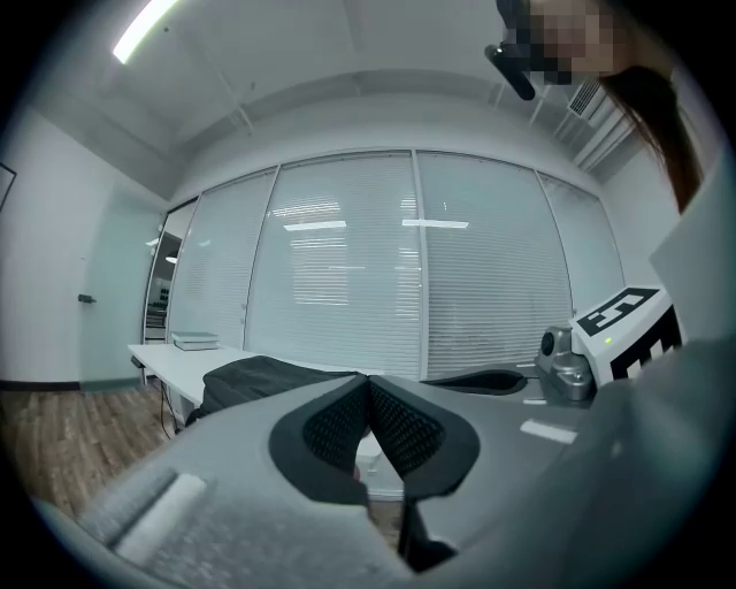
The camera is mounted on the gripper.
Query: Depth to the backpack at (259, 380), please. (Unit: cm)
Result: 40.8 cm.
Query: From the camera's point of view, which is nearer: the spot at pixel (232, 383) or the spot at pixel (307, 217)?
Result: The spot at pixel (232, 383).
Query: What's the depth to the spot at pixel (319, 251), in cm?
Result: 104.9 cm.
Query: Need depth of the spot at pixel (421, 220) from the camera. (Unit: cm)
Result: 100.2 cm.
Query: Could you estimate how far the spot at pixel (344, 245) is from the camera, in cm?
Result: 103.6 cm.
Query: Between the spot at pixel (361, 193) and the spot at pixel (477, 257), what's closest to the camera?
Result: The spot at pixel (477, 257).
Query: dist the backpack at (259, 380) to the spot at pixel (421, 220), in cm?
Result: 111.2 cm.
